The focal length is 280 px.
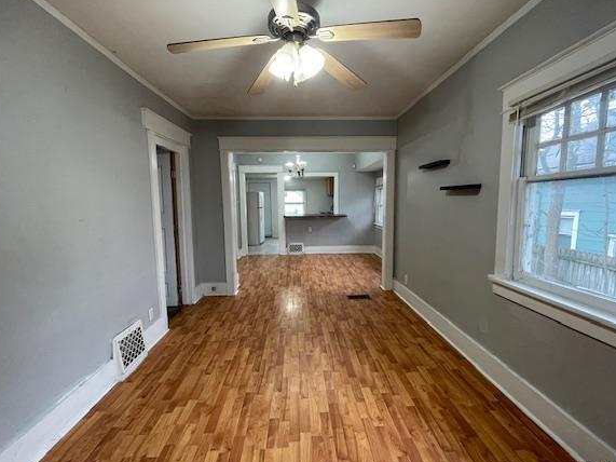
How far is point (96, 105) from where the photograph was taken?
200 cm

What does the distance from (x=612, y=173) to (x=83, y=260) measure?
2.96 metres

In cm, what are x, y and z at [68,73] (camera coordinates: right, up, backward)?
(-148, 97, -176)

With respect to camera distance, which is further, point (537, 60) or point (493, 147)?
point (493, 147)

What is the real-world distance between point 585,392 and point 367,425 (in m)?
1.12

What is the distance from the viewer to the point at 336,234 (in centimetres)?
725

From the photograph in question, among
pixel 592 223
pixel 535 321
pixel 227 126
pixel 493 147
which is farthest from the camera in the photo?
pixel 227 126

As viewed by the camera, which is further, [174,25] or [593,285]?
[174,25]

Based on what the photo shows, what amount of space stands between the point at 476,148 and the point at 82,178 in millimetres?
2833

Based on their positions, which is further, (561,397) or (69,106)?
(69,106)

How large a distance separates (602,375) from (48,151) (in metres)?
3.07

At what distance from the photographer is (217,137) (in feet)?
12.7

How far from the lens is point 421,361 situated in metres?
2.29

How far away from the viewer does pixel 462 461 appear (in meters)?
1.39

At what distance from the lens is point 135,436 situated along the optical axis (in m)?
1.60

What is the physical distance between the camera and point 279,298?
394 cm

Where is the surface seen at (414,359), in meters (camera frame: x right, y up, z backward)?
(0.90, -1.08, -2.31)

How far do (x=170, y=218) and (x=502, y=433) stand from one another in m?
3.69

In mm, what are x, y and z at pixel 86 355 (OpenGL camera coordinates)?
(-1462, -827, -1859)

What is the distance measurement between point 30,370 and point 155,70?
234 cm

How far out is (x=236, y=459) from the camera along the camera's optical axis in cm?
143

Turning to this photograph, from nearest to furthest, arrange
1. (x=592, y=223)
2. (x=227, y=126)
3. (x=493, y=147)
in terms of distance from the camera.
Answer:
(x=592, y=223)
(x=493, y=147)
(x=227, y=126)

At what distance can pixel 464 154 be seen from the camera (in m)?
2.36
